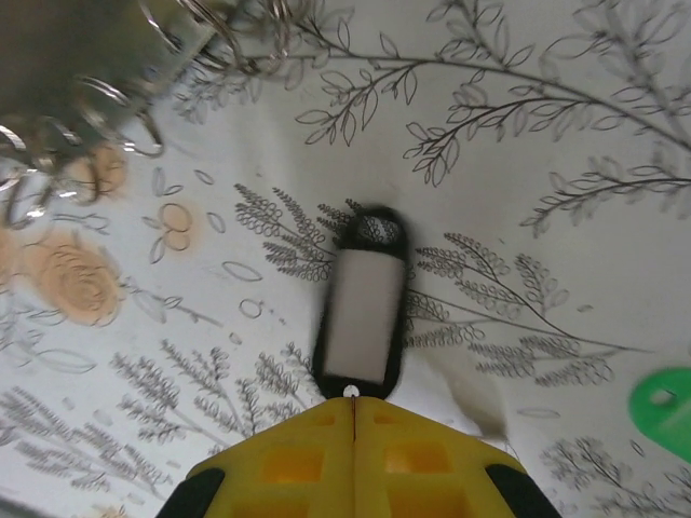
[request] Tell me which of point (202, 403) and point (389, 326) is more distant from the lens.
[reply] Point (202, 403).
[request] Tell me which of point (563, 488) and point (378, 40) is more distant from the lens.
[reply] Point (563, 488).
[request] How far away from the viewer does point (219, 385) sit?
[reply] 131 mm.
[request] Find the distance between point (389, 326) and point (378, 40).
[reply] 67 mm.
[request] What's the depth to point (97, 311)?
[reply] 130 mm.
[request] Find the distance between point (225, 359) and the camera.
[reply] 127 mm.
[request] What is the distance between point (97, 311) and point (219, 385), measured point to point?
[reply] 44 mm.
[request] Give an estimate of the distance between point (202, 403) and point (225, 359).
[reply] 20 mm.
